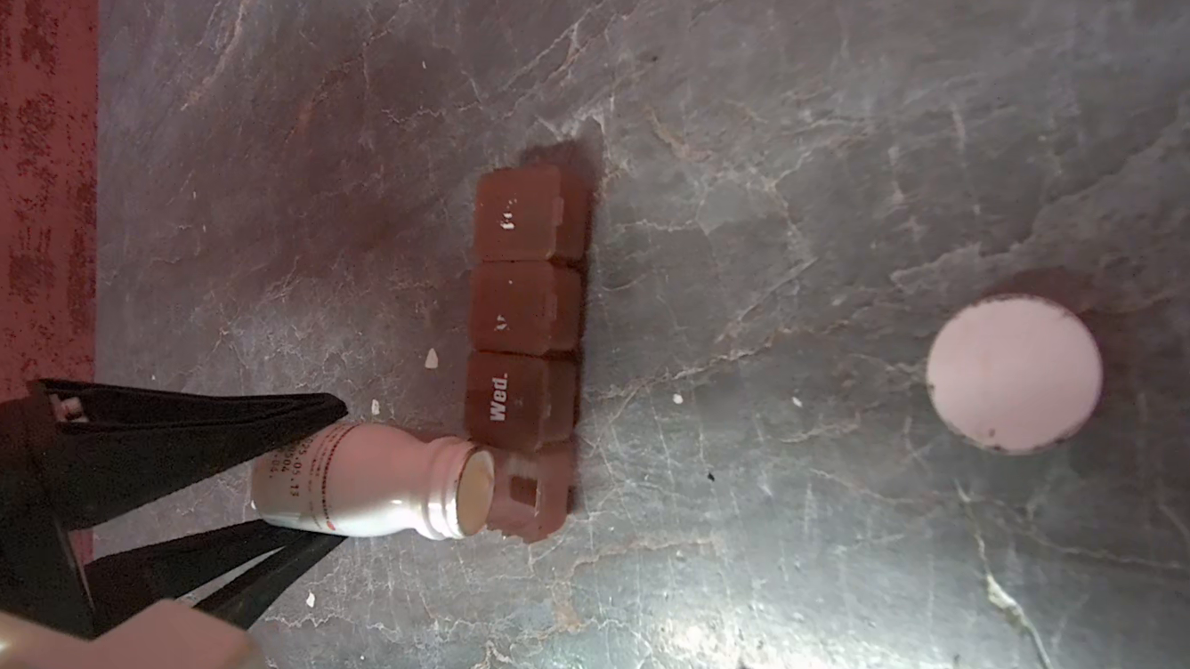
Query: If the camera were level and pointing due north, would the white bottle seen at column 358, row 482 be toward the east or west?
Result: west
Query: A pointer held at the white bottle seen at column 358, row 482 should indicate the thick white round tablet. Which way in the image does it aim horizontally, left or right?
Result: right
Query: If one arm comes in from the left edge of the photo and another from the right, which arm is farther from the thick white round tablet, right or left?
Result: left
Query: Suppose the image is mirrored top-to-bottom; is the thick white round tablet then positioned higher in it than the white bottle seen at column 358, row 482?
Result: no
